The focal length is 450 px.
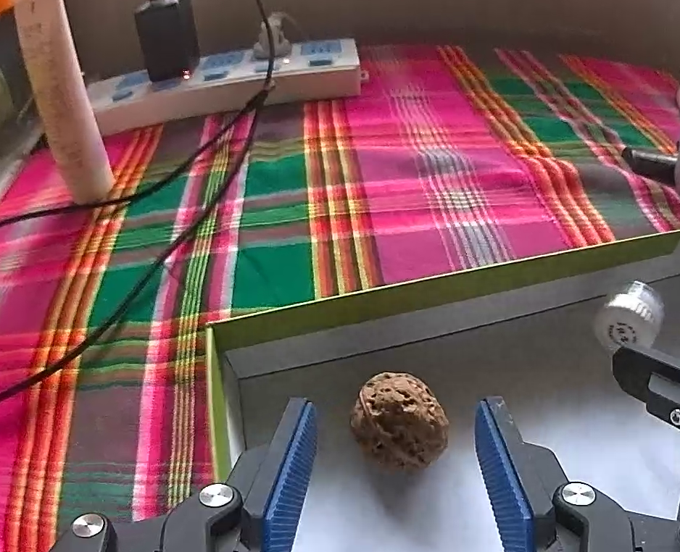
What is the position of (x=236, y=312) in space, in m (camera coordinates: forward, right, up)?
(0.188, -0.044, -0.015)

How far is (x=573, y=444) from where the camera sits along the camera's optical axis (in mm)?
135

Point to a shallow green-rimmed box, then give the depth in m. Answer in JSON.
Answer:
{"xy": [439, 291], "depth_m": 0.154}

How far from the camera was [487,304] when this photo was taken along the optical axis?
164 millimetres

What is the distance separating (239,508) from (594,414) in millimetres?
132

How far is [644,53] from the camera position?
448 millimetres

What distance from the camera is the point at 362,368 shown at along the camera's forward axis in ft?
0.541

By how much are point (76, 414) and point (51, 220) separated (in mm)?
153

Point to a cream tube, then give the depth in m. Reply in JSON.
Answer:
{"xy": [62, 92], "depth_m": 0.206}

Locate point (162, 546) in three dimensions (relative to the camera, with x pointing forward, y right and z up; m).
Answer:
(0.065, -0.033, -0.047)

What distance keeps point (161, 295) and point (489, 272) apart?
0.477 feet

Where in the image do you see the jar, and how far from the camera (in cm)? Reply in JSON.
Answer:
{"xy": [629, 313], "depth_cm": 14.2}

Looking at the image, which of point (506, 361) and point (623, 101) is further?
point (623, 101)

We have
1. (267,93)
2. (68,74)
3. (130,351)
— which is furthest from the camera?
(267,93)

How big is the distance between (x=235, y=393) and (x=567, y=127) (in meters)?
0.291

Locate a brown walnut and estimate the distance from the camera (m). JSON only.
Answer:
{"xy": [399, 430], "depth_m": 0.123}

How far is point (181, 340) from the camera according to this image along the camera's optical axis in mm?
180

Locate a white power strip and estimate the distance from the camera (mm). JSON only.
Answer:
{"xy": [229, 81], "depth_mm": 310}

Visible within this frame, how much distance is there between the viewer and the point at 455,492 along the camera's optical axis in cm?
13.0

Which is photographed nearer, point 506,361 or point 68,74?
point 506,361

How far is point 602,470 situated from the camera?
0.127m

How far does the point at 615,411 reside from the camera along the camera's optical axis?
141 mm
